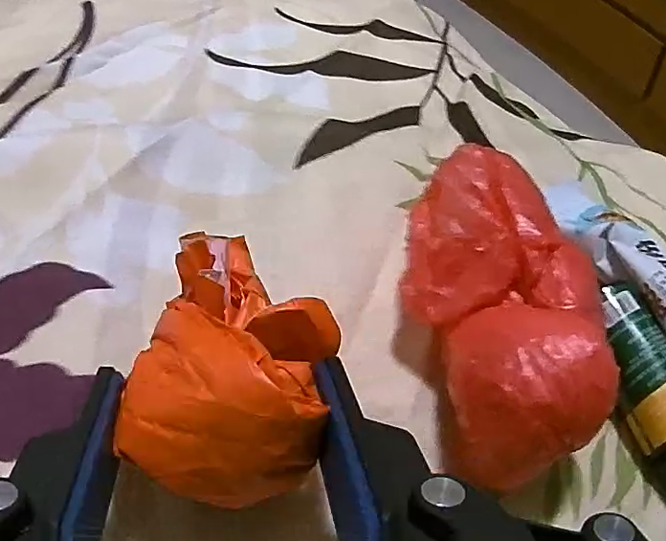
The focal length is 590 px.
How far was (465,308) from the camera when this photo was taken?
0.143 metres

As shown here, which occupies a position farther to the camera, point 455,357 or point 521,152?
point 521,152

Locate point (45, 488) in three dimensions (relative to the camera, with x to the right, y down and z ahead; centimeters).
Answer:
(-4.1, 3.3, 7.6)

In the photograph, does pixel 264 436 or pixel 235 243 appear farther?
pixel 235 243

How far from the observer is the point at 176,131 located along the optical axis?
0.207 meters

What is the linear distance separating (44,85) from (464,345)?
0.220m

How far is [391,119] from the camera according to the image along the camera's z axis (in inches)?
10.03

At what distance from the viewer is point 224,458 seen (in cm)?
9.8

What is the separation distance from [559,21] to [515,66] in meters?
0.194

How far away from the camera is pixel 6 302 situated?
14.9 cm

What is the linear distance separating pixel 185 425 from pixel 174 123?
14.3cm

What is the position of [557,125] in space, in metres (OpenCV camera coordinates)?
(0.125, -0.075, 0.298)

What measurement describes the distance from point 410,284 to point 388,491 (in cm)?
7.6

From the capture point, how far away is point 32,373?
0.446 ft

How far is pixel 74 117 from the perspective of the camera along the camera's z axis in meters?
0.216

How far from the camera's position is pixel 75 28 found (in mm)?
294

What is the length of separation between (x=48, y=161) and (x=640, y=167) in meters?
0.254

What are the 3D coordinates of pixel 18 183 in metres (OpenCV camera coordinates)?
(-0.106, -0.029, 0.178)

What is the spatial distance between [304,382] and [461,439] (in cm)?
4.7

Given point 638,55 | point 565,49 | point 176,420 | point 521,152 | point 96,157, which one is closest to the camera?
point 176,420

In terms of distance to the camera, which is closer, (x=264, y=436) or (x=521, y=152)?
(x=264, y=436)

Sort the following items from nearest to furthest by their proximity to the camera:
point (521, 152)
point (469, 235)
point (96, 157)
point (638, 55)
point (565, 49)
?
point (469, 235)
point (96, 157)
point (521, 152)
point (638, 55)
point (565, 49)

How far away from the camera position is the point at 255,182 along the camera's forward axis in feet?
0.651
